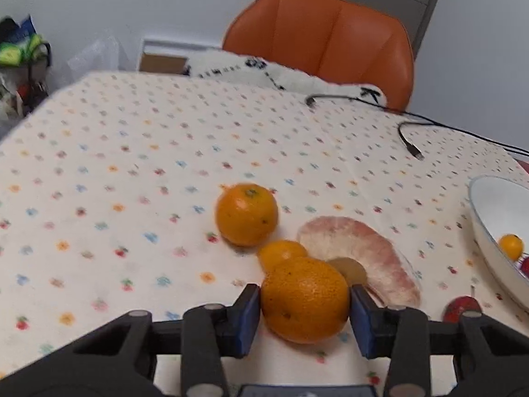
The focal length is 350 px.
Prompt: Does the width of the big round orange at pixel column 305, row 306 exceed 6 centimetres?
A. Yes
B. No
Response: B. No

